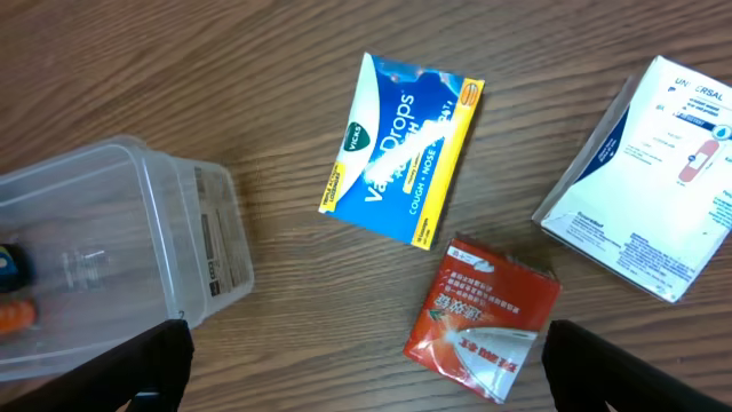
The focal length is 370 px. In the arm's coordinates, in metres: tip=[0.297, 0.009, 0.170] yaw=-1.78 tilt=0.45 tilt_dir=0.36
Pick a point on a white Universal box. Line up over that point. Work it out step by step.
White Universal box: at (636, 206)
Spot straight below the gripper: (422, 245)
Error right in the picture ≈ 0.118 m
Error up in the picture ≈ 0.029 m
Picture right, in the arm's axes = (cos(yaw), sin(yaw)) = (cos(-1.78), sin(-1.78)) = (-0.208, -0.978)
Picture up, in the arm's axes = (-sin(yaw), cos(yaw)) = (0.978, -0.208)
Move = error right · picture right + error up · picture up = 0.118 · (-0.208, -0.978) + 0.029 · (0.978, -0.208) = (0.004, -0.121) m
Target = tip + move = (0.297, 0.009) + (0.004, -0.121) = (0.301, -0.112) m
Length of the move = √(0.004² + (-0.121)²) = 0.121 m
Lined up before moving (within 0.02 m)? 0.121 ≥ 0.02, so no
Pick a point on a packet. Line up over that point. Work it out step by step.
Packet: at (492, 298)
Spot straight below the gripper: (422, 245)
Error right in the picture ≈ 0.044 m
Error up in the picture ≈ -0.030 m
Picture right, in the arm's axes = (cos(yaw), sin(yaw)) = (cos(-1.78), sin(-1.78)) = (-0.208, -0.978)
Picture up, in the arm's axes = (-sin(yaw), cos(yaw)) = (0.978, -0.208)
Move = error right · picture right + error up · picture up = 0.044 · (-0.208, -0.978) + (-0.030) · (0.978, -0.208) = (-0.038, -0.037) m
Target = tip + move = (0.297, 0.009) + (-0.038, -0.037) = (0.259, -0.028) m
Length of the move = √((-0.038)² + (-0.037)²) = 0.053 m
Lined up before moving (within 0.02 m)? 0.053 ≥ 0.02, so no
